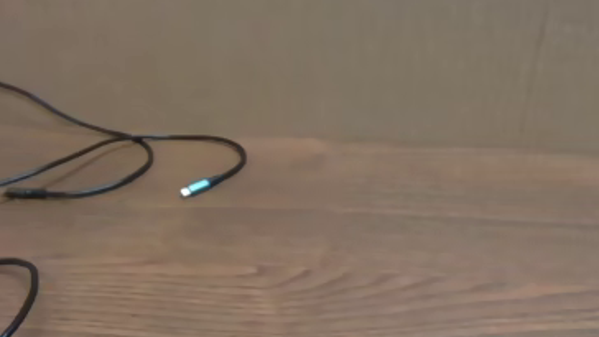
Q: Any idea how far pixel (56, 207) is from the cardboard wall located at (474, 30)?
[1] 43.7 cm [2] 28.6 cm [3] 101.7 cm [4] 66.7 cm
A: 1
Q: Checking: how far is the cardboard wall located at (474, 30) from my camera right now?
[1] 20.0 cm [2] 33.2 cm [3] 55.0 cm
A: 3
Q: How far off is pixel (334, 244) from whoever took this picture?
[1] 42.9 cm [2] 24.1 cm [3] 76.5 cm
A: 1
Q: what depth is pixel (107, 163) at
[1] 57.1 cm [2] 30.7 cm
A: 1
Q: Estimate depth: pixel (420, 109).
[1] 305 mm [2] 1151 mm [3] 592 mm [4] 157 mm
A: 3
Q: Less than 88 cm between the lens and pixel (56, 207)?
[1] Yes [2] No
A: 1
